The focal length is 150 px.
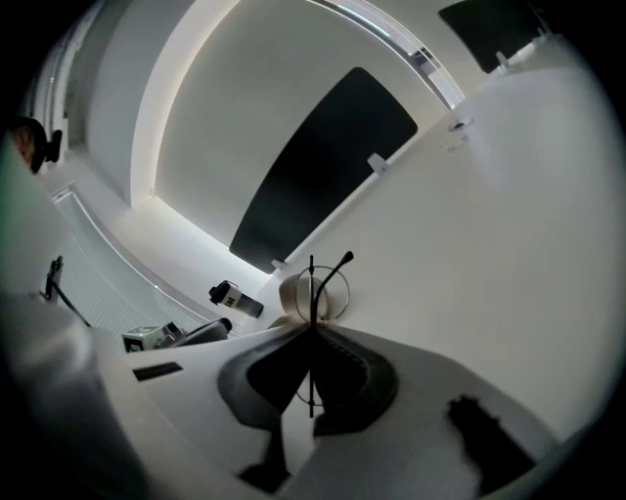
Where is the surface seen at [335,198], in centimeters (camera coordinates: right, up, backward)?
(6.4, 15.7, -45.0)

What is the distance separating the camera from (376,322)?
162 mm

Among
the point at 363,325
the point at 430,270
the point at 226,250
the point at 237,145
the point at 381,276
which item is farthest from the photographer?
the point at 226,250

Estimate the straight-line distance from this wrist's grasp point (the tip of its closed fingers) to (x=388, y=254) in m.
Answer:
0.164

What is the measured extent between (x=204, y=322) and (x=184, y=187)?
75.4cm

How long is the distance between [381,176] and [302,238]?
343 mm

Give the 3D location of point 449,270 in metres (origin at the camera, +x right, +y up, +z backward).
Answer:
(0.141, -0.024, -0.122)

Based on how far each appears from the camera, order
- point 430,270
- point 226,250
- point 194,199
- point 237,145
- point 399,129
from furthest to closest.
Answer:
point 226,250 → point 194,199 → point 237,145 → point 399,129 → point 430,270

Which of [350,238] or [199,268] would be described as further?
[199,268]

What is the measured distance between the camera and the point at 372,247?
0.250 meters

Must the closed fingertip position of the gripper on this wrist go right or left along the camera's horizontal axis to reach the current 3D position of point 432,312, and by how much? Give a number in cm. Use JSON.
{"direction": "right", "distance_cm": 12.3}

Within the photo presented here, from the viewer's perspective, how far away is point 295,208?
48.2cm

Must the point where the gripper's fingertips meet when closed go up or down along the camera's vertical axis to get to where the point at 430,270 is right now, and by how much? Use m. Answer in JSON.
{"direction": "up", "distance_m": 0.027}

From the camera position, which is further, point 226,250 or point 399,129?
point 226,250

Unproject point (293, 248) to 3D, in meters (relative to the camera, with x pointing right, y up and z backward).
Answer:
(-0.084, -0.002, -0.590)

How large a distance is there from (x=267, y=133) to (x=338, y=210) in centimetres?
44.1

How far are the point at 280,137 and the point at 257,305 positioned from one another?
693 millimetres

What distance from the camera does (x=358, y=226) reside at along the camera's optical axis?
332 millimetres

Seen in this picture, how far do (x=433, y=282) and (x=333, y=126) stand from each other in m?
0.412

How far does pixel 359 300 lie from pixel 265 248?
1.598 feet

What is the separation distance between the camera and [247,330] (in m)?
0.570

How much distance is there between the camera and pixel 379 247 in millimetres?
236

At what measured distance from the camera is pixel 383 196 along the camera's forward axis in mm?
307

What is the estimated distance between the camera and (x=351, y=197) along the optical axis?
1.503 ft

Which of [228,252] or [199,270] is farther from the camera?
[228,252]

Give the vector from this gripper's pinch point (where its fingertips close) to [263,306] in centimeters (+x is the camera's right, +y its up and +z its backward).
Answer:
(-20.7, -19.1, -46.9)

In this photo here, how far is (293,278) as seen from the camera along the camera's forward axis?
11.43 inches
